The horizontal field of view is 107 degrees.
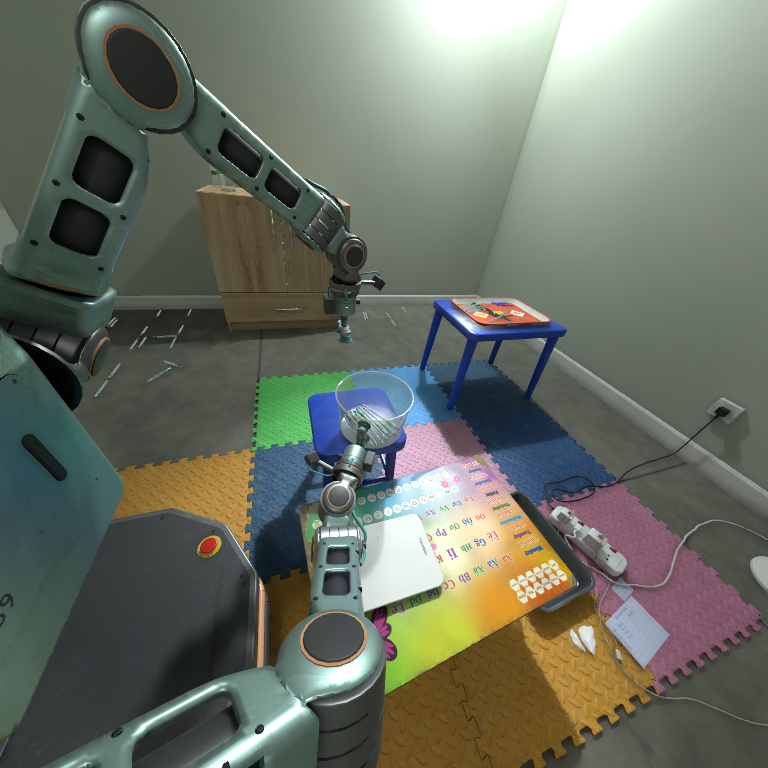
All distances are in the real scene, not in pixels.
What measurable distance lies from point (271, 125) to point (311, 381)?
154.9 cm

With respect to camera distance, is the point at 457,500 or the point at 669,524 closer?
the point at 457,500

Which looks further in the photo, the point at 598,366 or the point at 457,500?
the point at 598,366

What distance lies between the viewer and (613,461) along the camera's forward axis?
134.4 cm

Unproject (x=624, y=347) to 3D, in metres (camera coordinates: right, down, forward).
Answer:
(1.376, -0.209, 1.615)

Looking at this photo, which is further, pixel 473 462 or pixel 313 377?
pixel 313 377

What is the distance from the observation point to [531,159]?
6.822 ft

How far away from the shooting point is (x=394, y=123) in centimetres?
183.8

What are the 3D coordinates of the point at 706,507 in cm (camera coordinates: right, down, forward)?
(136.0, 52.1, 119.1)

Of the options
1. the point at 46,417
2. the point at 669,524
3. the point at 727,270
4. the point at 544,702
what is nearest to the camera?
the point at 46,417

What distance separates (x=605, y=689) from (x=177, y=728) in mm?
944

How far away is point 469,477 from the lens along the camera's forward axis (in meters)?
0.89

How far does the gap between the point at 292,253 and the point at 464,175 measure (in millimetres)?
1470

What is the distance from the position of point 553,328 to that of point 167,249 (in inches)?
94.97

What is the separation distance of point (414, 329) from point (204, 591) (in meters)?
1.99

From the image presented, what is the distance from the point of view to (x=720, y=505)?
1.21 m

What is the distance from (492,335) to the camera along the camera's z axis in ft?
4.11

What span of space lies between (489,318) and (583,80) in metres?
1.67

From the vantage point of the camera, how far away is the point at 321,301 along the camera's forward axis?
1956mm

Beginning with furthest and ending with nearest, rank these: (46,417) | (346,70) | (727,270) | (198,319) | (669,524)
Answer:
(198,319)
(346,70)
(727,270)
(669,524)
(46,417)

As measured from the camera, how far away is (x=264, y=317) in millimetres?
1907

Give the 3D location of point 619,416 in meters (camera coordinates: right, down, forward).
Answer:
(1.363, 0.188, 1.634)

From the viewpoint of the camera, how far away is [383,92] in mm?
1734
